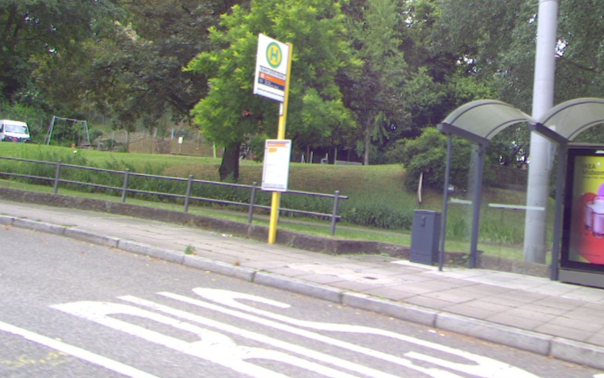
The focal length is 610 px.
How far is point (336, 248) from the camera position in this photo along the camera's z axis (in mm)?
10385

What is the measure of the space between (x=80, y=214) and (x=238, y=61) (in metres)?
4.77

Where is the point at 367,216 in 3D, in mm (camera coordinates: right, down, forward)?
(2423, 992, 22254)

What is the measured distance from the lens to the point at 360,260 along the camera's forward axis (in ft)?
32.8

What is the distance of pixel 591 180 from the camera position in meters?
9.28

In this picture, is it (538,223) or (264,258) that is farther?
(538,223)

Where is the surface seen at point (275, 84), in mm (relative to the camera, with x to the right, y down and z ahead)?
(-443, -1776, 10915)

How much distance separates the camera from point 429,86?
166ft

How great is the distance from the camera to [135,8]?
78.8 feet

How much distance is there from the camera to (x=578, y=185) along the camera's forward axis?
9366mm

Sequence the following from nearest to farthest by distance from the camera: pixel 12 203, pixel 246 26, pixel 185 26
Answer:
pixel 12 203 → pixel 246 26 → pixel 185 26

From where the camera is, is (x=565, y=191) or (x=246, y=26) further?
(x=246, y=26)

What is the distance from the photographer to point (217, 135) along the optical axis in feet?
49.9

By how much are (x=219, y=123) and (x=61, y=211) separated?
409 cm

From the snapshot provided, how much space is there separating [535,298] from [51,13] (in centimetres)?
1384

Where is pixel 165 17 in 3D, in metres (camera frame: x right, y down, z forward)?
(-5.22, -6.42, 24.74)

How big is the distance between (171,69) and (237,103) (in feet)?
27.7

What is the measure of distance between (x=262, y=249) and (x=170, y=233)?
1.82 m

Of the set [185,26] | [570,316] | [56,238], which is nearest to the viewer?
[570,316]

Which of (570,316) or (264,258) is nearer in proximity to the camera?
(570,316)

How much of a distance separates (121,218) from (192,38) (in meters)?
14.3

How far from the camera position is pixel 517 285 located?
8.84 m

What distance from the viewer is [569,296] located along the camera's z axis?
8.16 meters
